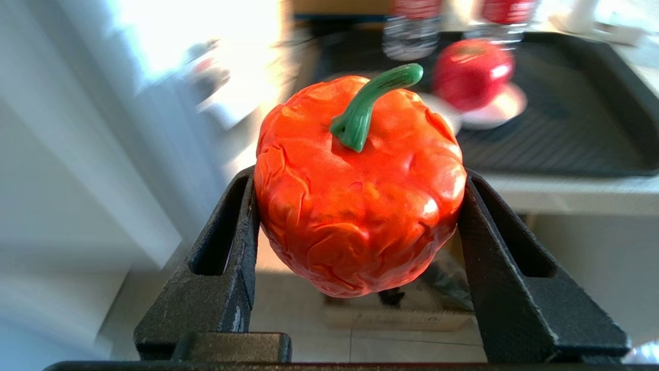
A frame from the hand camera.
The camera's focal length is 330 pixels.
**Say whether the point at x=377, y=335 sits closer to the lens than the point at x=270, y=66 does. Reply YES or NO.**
NO

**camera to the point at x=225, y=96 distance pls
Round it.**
The camera is 16 inches from the point at x=225, y=96.

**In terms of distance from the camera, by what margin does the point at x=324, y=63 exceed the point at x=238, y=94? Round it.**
Roughly 3 inches farther from the camera.

